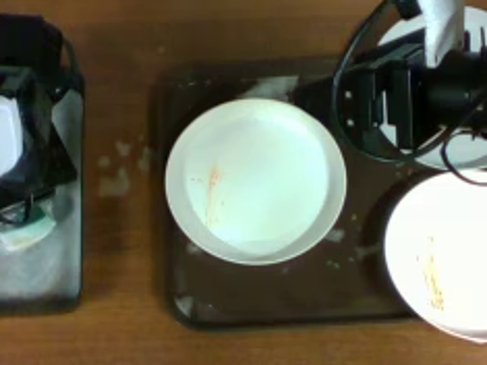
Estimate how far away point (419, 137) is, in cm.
68.0
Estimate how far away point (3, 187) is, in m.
0.830
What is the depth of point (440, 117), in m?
0.685
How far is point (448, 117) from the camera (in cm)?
68.1
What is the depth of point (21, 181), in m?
0.817
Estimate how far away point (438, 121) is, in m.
0.691
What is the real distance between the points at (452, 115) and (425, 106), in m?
0.020
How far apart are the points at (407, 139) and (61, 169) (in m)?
0.347
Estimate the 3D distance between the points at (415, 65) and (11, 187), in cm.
37.3
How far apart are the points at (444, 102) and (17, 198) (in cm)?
39.8
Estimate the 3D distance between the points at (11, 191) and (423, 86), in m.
0.380
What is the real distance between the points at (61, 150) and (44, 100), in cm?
16.0
